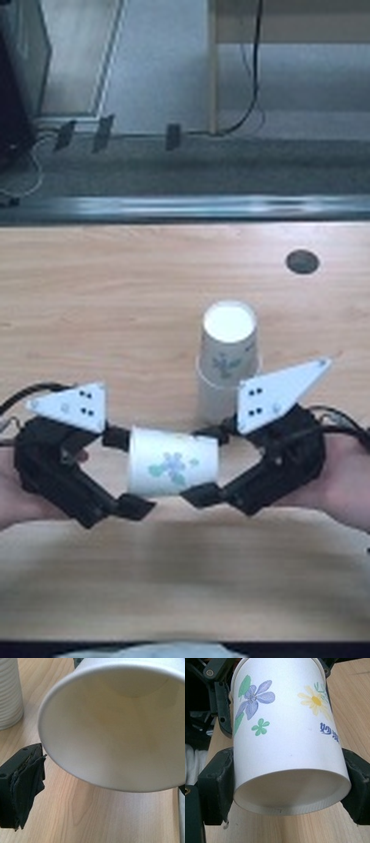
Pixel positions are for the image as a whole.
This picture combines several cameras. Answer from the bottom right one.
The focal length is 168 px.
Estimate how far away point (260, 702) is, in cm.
7.7
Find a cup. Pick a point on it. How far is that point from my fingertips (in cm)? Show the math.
Where the fingertips would meet: at (283, 760), depth ≈ 11.2 cm
Cup: at (288, 735), depth ≈ 6.7 cm
Forward = object depth - fingertip depth = 6.7 - 11.2 = -4.5 cm
Right of the fingertips ≈ -0.1 cm
Down from the fingertips ≈ -1.2 cm
Straight-line distance = sqrt(forward^2 + right^2 + down^2) = sqrt((-4.5)^2 + (-0.1)^2 + (-1.2)^2) = 4.7 cm
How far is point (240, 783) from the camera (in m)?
0.070
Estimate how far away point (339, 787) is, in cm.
7.5
